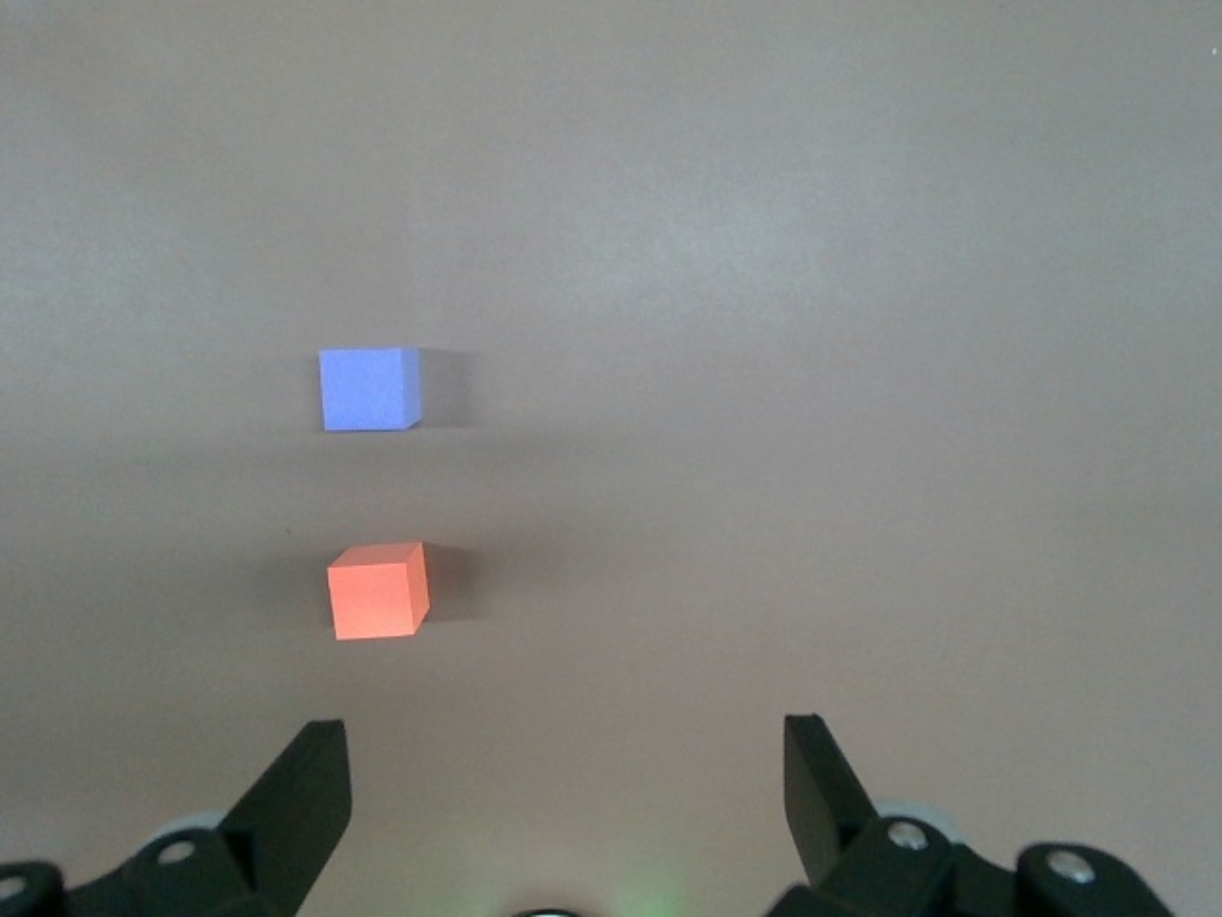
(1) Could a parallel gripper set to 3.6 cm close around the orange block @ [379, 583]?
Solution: Nope
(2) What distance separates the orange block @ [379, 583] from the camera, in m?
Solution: 0.575 m
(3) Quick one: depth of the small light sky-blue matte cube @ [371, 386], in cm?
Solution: 54.7 cm
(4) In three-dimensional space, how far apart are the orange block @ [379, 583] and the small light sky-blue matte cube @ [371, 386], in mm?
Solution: 153 mm
